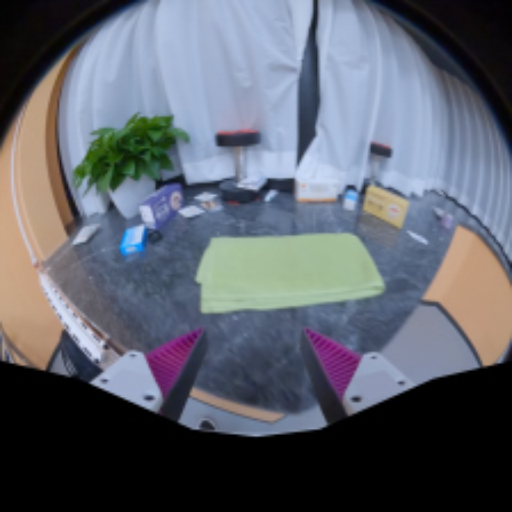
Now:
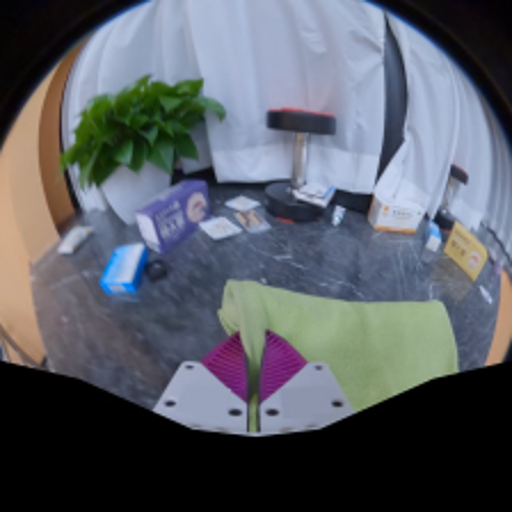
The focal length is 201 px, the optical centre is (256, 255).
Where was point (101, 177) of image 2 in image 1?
[115, 185]
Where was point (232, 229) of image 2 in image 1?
[198, 211]
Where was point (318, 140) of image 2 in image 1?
[252, 147]
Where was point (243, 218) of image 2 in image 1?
[206, 205]
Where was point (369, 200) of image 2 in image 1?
[292, 182]
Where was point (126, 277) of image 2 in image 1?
[138, 241]
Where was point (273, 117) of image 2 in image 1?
[219, 139]
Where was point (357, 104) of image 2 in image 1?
[276, 117]
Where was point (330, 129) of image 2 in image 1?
[255, 140]
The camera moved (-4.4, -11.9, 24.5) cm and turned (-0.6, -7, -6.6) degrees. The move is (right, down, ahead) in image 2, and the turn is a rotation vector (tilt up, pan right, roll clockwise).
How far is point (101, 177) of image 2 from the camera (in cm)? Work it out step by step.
Same point in image 1: (115, 185)
Lens distortion: too large to triangulate
Depth by eye ≈ 28.9 cm
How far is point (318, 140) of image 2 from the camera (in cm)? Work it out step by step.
Same point in image 1: (252, 147)
Lens distortion: too large to triangulate
Depth by eye ≈ 45.1 cm
